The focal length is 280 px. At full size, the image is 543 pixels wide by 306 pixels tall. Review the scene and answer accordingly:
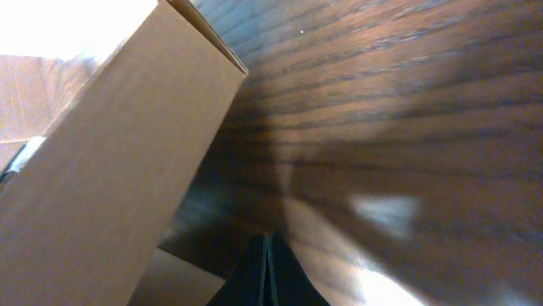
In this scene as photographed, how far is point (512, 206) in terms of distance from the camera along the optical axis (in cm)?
6.1

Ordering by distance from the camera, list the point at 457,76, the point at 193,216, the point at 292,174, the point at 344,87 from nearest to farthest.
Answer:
1. the point at 457,76
2. the point at 344,87
3. the point at 292,174
4. the point at 193,216

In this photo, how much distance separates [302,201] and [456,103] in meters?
0.062

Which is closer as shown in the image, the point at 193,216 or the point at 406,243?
the point at 406,243

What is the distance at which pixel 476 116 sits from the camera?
63 mm

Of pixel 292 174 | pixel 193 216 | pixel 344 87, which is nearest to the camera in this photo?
pixel 344 87

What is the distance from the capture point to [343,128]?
3.54 inches

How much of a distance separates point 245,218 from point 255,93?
62 mm

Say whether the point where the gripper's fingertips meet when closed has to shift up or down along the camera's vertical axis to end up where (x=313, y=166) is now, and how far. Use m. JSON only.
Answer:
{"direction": "up", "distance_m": 0.030}

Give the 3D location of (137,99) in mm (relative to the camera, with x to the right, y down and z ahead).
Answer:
(-36, -15, 76)

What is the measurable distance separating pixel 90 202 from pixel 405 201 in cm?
8.4

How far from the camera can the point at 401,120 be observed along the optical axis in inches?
2.98

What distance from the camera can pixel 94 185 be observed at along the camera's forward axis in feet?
0.222

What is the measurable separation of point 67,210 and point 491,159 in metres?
0.099

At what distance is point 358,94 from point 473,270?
0.182 ft

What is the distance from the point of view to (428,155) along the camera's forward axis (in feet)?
0.237

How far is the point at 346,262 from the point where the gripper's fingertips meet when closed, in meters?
0.028

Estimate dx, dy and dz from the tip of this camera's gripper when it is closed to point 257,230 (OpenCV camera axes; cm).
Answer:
(-0.5, 0.3, 3.9)

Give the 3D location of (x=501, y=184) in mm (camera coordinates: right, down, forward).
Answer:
(53, 7, 62)

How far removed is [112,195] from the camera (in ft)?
0.231

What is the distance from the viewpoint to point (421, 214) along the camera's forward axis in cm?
7.6

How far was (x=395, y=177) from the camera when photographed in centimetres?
7.9

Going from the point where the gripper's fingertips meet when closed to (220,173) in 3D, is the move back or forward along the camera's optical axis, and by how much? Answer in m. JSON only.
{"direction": "forward", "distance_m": 0.055}

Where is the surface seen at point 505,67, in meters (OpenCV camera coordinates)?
(0.051, -0.018, 0.058)

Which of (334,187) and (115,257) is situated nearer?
(115,257)

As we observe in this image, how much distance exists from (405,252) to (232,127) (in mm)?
90

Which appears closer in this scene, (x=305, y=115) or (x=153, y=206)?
(x=153, y=206)
